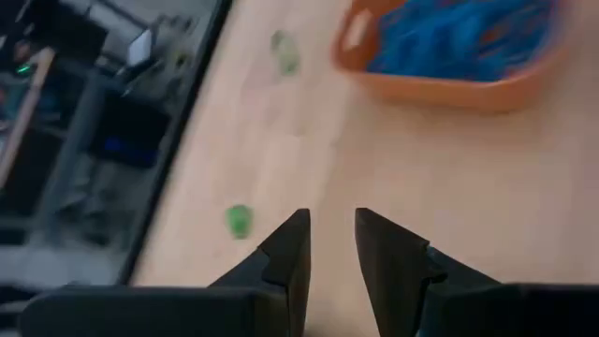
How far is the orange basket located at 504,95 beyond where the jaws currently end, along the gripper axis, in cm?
9.7 centimeters

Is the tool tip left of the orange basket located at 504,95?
Yes

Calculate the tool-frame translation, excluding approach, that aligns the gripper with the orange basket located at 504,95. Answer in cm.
Right: 11.6 centimeters, up: 3.6 centimeters

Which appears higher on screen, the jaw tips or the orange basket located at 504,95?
The orange basket located at 504,95

